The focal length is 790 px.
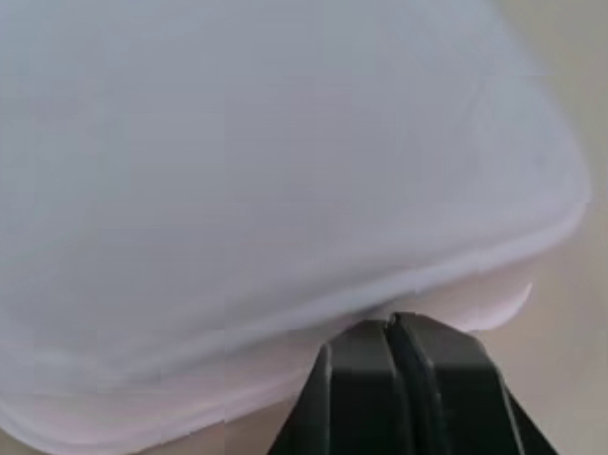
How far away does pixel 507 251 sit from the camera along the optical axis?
0.102 metres

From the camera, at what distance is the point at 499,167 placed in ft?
0.352

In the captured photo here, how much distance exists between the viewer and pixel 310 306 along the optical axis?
0.091 metres

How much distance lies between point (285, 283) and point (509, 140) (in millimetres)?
42

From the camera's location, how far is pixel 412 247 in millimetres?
96

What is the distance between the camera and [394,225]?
0.098m

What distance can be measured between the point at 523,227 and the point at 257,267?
0.120 ft

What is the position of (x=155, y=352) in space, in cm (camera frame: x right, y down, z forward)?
(-1.6, 1.4, 8.8)

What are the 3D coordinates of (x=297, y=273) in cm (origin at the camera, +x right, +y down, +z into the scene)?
(-0.1, 0.5, 9.3)

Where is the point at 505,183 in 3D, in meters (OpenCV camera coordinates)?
(0.027, -0.006, 0.106)

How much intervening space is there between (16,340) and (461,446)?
5.2 cm

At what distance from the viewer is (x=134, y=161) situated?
0.330ft

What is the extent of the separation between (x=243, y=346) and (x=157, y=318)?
10 millimetres

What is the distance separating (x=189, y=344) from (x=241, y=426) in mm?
17

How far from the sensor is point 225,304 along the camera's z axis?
90 millimetres

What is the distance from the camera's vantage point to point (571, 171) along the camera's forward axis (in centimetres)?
11.1

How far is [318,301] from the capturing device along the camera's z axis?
0.298ft
